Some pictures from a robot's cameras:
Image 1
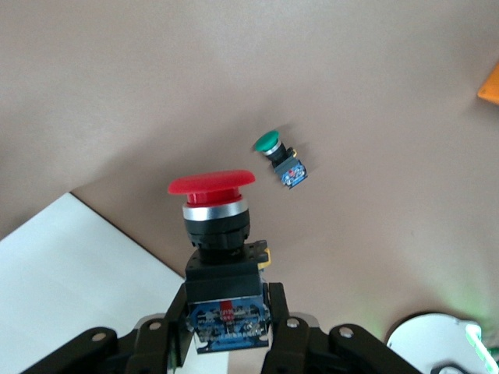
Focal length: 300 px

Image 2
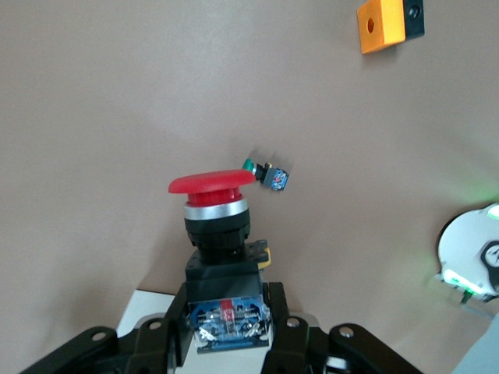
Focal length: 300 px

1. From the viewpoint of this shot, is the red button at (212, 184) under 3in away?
No
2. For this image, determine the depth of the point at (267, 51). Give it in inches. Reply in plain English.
Relative to the camera, the point at (267, 51) sits at a depth of 19.7in.
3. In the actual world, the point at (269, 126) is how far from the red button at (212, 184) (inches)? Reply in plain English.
A string stretched from the point at (269, 126) to the red button at (212, 184) would measure 16.6in.
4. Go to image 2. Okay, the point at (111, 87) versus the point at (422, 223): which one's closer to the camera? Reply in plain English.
Between the point at (111, 87) and the point at (422, 223), the lens is nearest to the point at (111, 87).
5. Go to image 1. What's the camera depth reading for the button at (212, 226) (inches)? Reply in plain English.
The camera is separated from the button at (212, 226) by 5.1in.
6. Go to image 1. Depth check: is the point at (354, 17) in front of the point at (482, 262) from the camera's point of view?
Yes
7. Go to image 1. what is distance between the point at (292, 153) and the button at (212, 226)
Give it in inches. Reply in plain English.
Measured point to point, the point at (292, 153) and the button at (212, 226) are 11.8in apart.
